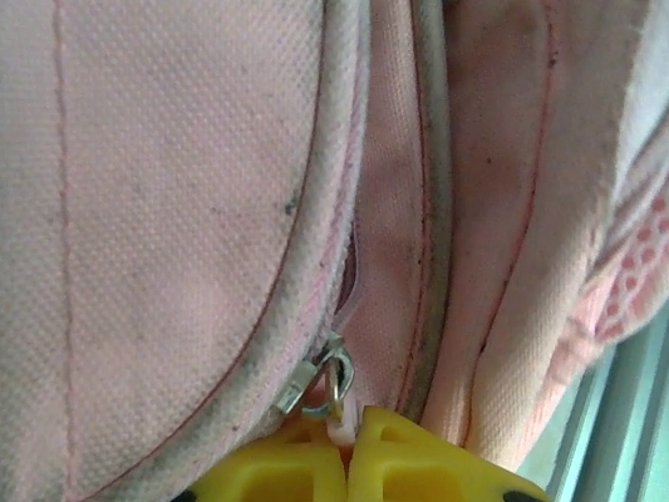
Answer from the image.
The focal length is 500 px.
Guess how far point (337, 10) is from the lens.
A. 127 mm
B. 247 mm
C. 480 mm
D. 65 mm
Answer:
D
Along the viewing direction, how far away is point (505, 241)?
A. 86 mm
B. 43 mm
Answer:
A
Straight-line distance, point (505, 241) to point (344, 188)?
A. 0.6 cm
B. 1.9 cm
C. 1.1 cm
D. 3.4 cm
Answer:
D
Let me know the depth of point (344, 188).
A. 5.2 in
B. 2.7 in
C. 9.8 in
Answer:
B
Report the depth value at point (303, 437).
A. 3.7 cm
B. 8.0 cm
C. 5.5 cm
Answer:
B
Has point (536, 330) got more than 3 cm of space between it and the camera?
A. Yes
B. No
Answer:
A
